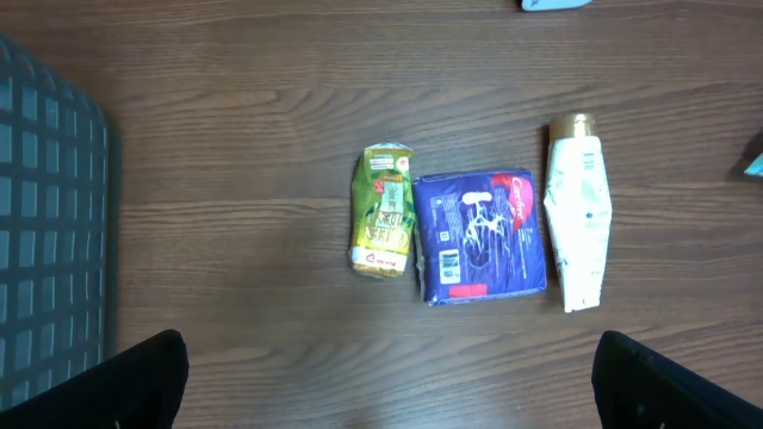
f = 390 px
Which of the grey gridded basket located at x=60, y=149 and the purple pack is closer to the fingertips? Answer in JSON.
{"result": "purple pack"}

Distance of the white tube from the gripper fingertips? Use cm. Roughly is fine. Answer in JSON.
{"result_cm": 38}

